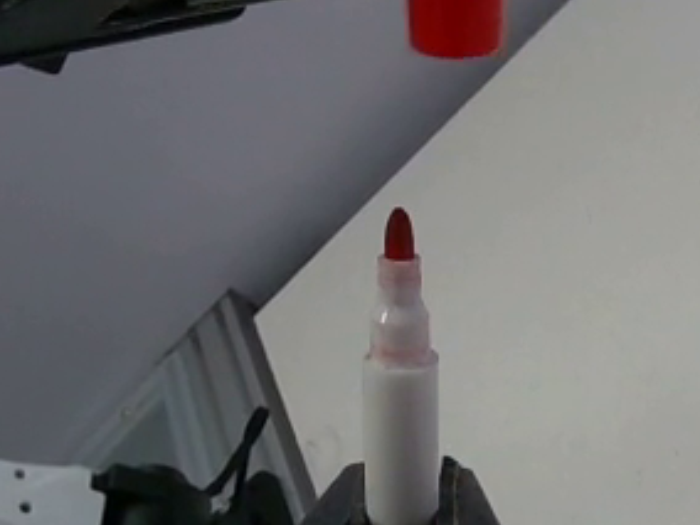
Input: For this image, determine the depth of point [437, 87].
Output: Its depth is about 76.2 centimetres.
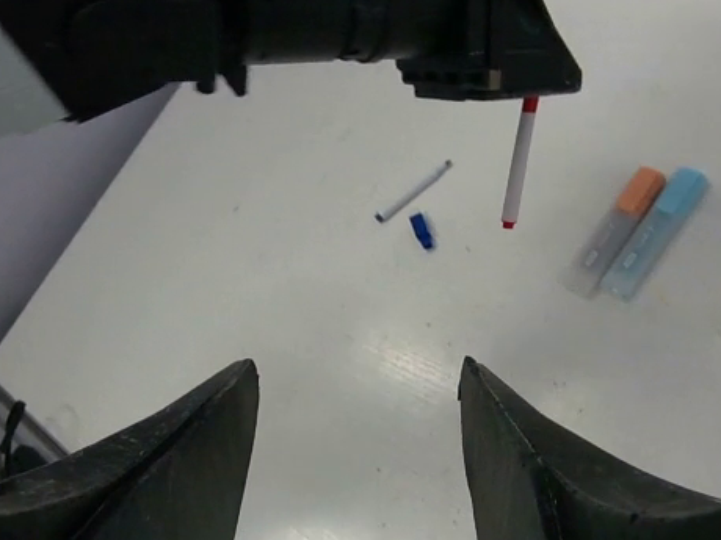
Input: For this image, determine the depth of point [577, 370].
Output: Its depth is about 45.4 centimetres.
